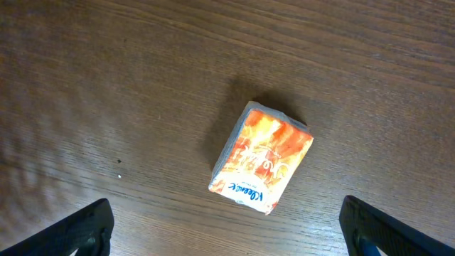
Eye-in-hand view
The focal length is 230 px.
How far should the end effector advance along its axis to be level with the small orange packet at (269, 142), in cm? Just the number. 7.4
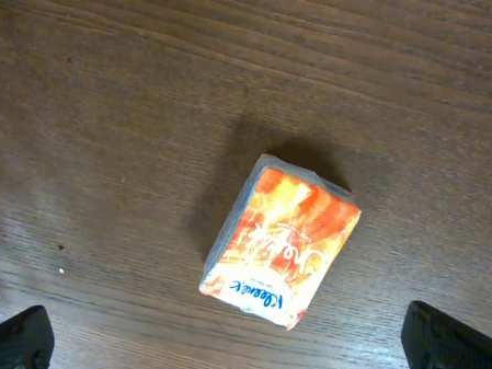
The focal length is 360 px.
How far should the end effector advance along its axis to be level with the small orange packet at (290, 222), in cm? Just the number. 7.3
